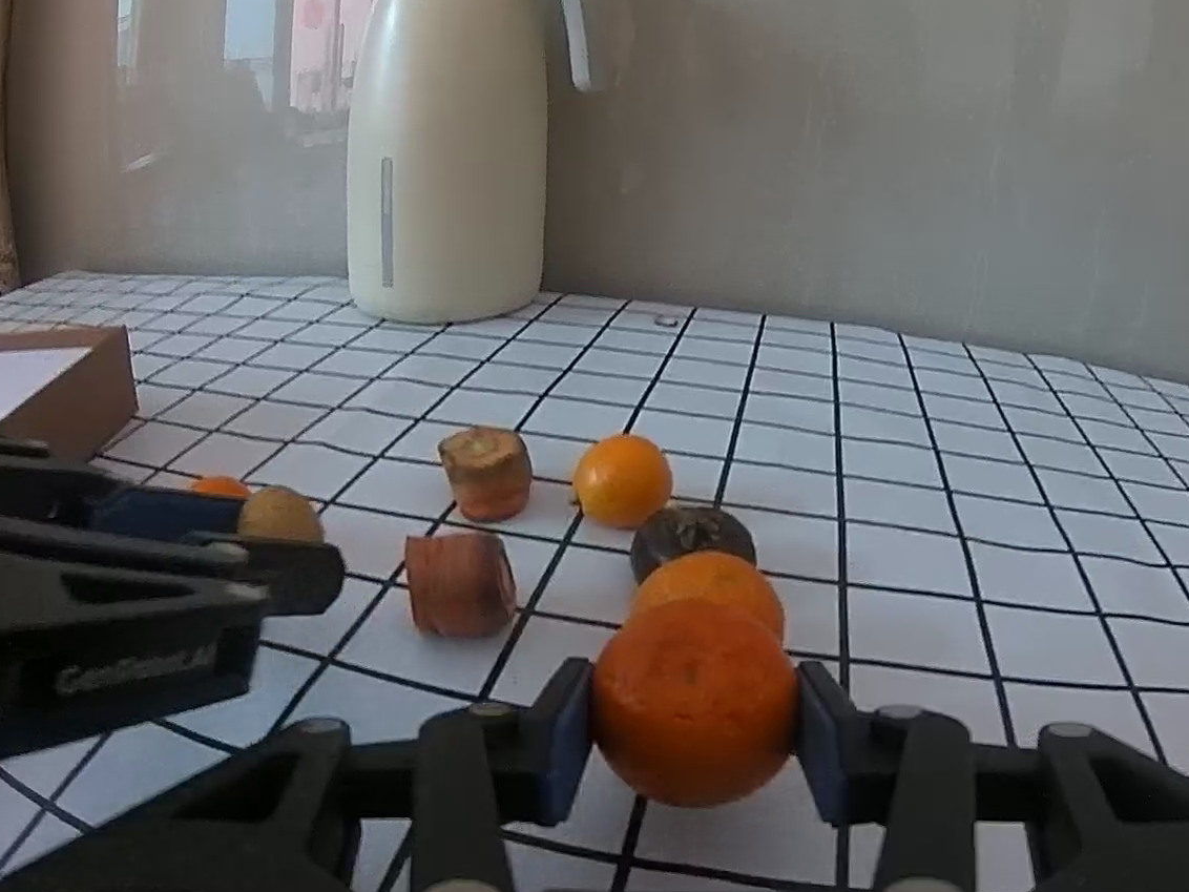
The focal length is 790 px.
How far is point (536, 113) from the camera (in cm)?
44.9
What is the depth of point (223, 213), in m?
0.574
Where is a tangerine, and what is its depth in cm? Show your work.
Position in the image: (693, 686)
Endpoints: (694, 599), (694, 807)
Span in pixels = 807 - 599 = 208 px
Physical span ≈ 3.7 cm
Depth = focal length * physical span / span in pixels = 790 * 3.7 / 208 = 14.1 cm
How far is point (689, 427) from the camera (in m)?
0.365
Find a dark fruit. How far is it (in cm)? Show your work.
Position in the image: (670, 534)
Endpoints: (630, 548), (746, 529)
Span in pixels = sqrt((746 - 630)^2 + (548 - 529)^2) = 118 px
Physical span ≈ 3.7 cm
Depth = focal length * physical span / span in pixels = 790 * 3.7 / 118 = 24.8 cm
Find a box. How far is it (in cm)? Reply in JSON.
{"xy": [63, 388], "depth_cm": 25.7}
